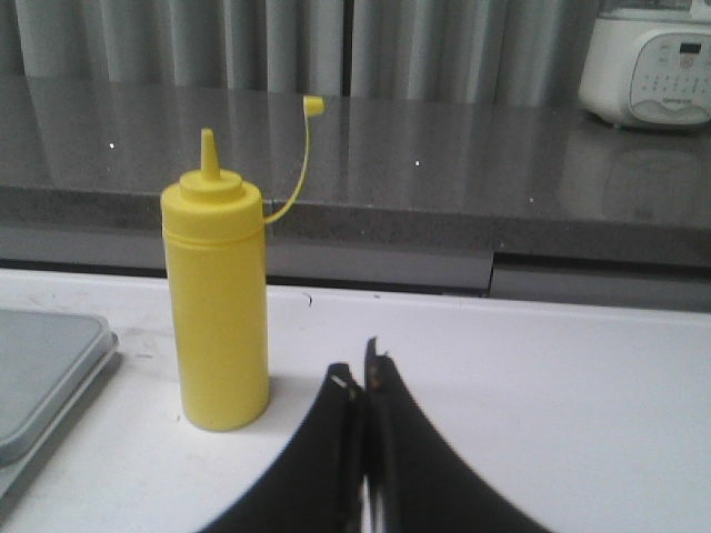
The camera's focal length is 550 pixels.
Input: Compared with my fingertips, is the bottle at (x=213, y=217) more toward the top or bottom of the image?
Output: top
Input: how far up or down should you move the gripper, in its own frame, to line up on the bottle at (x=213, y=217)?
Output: down 0.022 m
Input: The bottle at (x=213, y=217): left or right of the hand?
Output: left
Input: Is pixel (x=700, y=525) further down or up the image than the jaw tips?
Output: down
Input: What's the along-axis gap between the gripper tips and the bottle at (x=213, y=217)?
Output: 0.209 m
